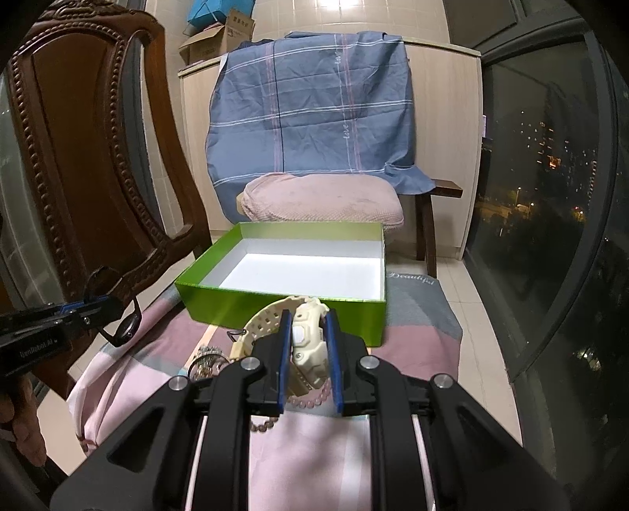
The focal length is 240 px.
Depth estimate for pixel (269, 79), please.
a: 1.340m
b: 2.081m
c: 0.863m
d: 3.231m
c: 0.863m
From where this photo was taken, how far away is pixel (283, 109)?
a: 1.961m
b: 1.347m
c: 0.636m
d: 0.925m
d: 0.925m
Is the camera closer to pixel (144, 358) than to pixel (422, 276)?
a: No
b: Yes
b: Yes
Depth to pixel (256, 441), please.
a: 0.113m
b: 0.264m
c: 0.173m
c: 0.173m
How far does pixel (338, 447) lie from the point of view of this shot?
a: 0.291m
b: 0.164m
b: 0.164m
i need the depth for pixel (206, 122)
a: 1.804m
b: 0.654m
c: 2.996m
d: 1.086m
d: 1.086m
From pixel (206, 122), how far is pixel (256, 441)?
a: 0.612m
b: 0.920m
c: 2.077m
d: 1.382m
d: 1.382m
